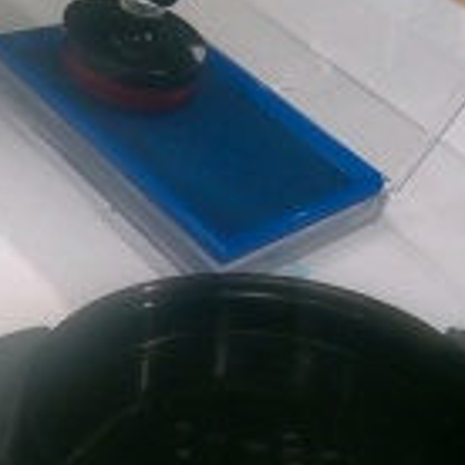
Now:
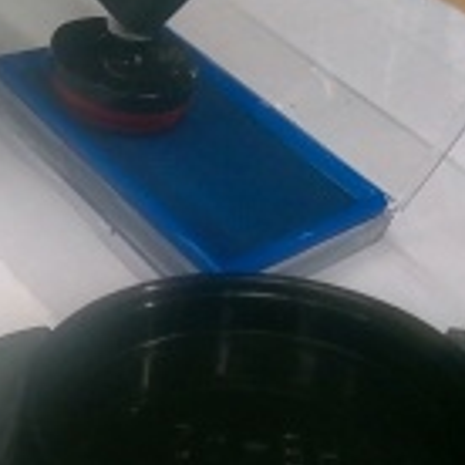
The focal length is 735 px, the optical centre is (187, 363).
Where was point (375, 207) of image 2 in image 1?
[372, 187]
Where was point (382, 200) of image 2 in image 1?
[378, 180]
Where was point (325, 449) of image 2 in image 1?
moved
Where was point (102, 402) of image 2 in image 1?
moved
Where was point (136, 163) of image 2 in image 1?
[136, 142]
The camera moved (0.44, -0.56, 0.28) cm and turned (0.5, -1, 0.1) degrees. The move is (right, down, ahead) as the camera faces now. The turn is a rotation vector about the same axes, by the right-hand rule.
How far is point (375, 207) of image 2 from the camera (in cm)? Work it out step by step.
Same point in image 1: (372, 187)
Lens distortion: small
Corrected for the turn = (372, 187) rotated by (-0.5, 1, -0.1) degrees = (385, 193)
Parallax in y = 193 - 207 = -14 px
Pixels from centre = 193 - 363 = -170 px
Depth = (focal length * move down - pixels from centre * move ahead) / parallax = (735 * (-0.56) - (-170) * 0.28) / (-14) = (-411.6 - (-47.6)) / (-14) = -364 / (-14) = 26.0 cm
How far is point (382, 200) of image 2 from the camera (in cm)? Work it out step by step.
Same point in image 1: (378, 180)
Lens distortion: small
Corrected for the turn = (378, 180) rotated by (-0.5, 1, -0.1) degrees = (391, 186)
Parallax in y = 186 - 200 = -14 px
Pixels from centre = 186 - 363 = -177 px
Depth = (focal length * move down - pixels from centre * move ahead) / parallax = (735 * (-0.56) - (-177) * 0.28) / (-14) = (-411.6 - (-49.56)) / (-14) = -362.04 / (-14) = 25.9 cm
